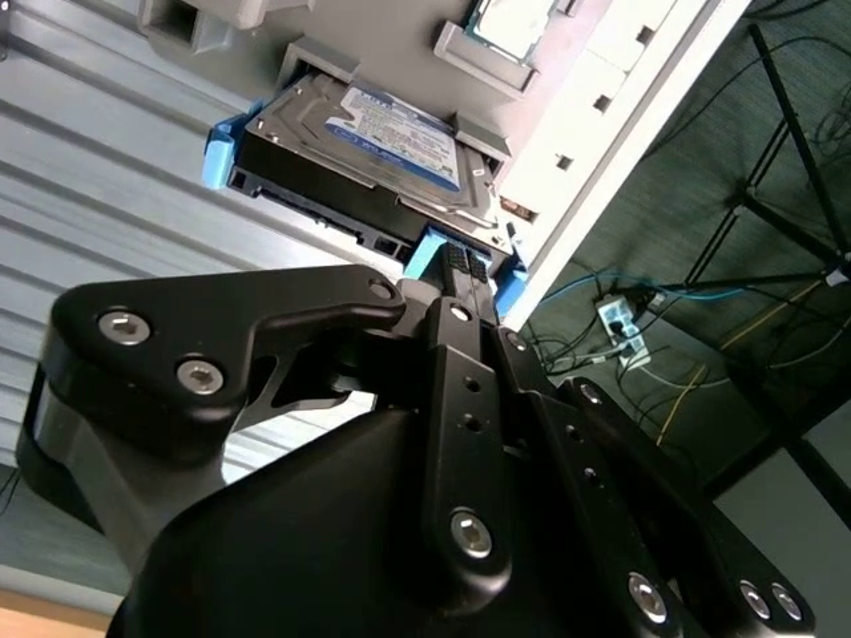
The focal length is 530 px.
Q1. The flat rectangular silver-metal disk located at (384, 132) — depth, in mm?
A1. The depth is 231 millimetres.

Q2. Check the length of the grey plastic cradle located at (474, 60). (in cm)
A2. around 5.5 centimetres

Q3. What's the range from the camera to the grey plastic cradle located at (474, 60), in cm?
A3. Approximately 28.4 centimetres.

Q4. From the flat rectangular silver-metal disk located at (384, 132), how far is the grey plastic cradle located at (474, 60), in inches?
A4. Just about 3.5 inches.

